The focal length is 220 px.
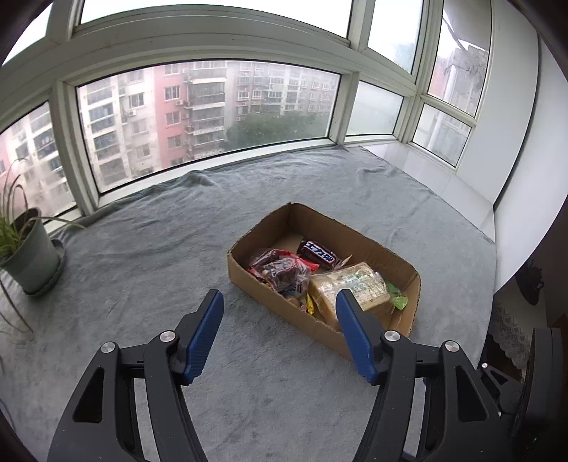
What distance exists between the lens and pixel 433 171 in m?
1.108

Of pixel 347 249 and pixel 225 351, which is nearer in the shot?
pixel 225 351

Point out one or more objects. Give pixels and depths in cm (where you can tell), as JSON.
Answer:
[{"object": "shallow cardboard box", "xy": [383, 258], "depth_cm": 33.4}, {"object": "white sill", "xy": [426, 167], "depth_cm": 113.6}, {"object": "dark chocolate bar", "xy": [318, 254], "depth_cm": 34.9}, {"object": "green potted plant", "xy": [30, 252]}]

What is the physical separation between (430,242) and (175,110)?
713mm

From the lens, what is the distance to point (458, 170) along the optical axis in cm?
96.9

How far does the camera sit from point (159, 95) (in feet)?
1.226

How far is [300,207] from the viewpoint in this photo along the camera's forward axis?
384 mm

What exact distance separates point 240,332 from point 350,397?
17.1 cm

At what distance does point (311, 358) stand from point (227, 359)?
108 millimetres

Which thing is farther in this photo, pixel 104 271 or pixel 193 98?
pixel 193 98

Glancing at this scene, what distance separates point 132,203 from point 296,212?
0.386m

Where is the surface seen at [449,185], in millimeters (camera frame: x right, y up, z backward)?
(1062, 317, -1042)

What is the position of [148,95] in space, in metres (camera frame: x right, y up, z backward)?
(-0.300, 0.322, -0.357)

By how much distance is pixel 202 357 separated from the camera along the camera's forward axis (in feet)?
0.249

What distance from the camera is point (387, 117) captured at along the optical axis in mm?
1031

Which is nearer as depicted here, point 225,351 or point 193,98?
point 225,351

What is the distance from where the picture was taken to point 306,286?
0.300 meters

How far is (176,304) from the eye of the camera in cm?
28.2
